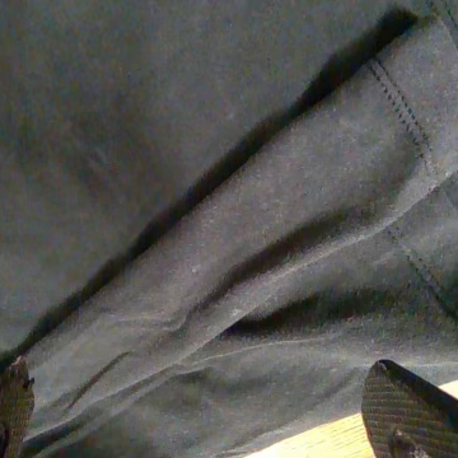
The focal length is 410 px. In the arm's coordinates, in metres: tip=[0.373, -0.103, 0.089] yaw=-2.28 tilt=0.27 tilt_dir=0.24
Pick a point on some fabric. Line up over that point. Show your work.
Fabric: pixel (208, 199)
Going straight down, the gripper lands at: (243, 253)
Error right in the picture ≈ -0.016 m
Error up in the picture ≈ 0.023 m
Picture right, in the arm's axes = (cos(yaw), sin(yaw)) = (cos(-2.28), sin(-2.28)) = (-0.651, -0.759)
Picture up, in the arm's axes = (-sin(yaw), cos(yaw)) = (0.759, -0.651)
Move = error right · picture right + error up · picture up = -0.016 · (-0.651, -0.759) + 0.023 · (0.759, -0.651) = (0.028, -0.003) m
New position = tip + move = (0.373, -0.103) + (0.028, -0.003) = (0.401, -0.106) m
Length of the move = √(0.028² + (-0.003)²) = 0.028 m
Lined up before moving (within 0.02 m)? 0.028 ≥ 0.02, so no
